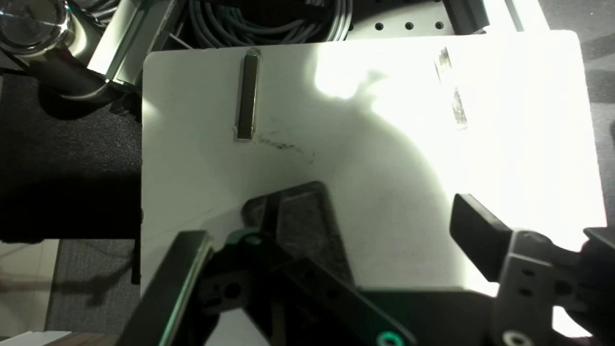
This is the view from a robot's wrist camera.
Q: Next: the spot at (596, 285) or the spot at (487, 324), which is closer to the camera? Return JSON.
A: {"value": "spot at (487, 324)"}
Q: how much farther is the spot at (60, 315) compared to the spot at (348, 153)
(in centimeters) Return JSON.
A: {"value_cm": 89.3}
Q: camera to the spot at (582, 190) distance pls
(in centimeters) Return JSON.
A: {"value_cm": 22.8}
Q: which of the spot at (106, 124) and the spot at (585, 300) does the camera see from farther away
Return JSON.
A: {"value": "spot at (106, 124)"}
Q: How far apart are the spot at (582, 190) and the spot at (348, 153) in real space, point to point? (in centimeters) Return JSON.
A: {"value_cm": 15.2}
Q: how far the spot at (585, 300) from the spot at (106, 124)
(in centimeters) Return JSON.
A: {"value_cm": 32.7}
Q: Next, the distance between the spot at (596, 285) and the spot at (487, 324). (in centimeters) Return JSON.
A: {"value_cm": 6.2}
